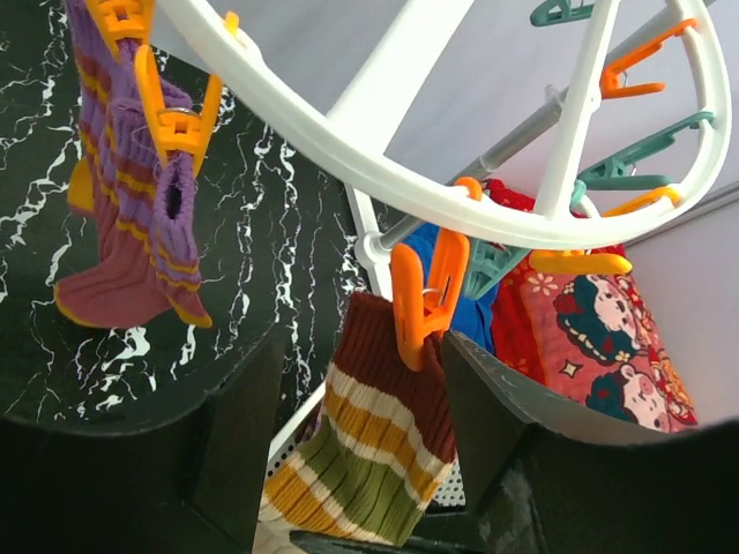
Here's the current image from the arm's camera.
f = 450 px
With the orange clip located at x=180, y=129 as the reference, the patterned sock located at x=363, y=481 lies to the right in the picture.
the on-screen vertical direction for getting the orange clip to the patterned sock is down
